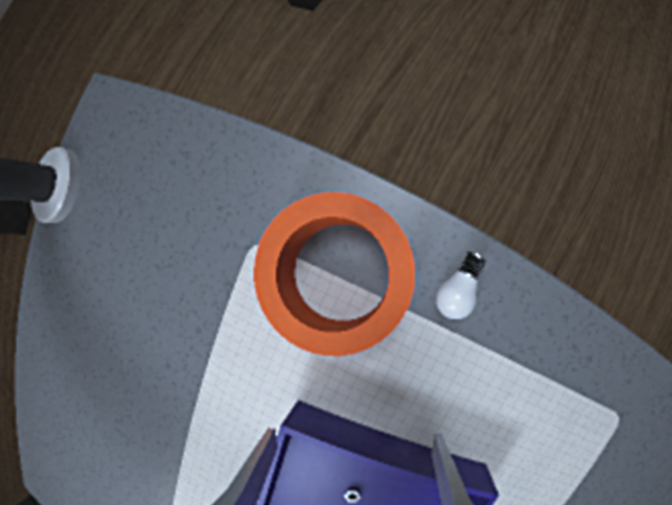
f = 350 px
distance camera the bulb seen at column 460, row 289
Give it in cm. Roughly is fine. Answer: 23 centimetres.
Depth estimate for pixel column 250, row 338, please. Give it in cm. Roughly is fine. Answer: 29 centimetres.
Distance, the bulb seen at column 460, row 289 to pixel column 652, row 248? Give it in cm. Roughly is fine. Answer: 134 centimetres.
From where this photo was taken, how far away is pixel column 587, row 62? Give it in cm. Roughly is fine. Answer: 101 centimetres.
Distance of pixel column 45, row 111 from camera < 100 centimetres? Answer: No.
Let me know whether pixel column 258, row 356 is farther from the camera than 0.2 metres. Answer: Yes.
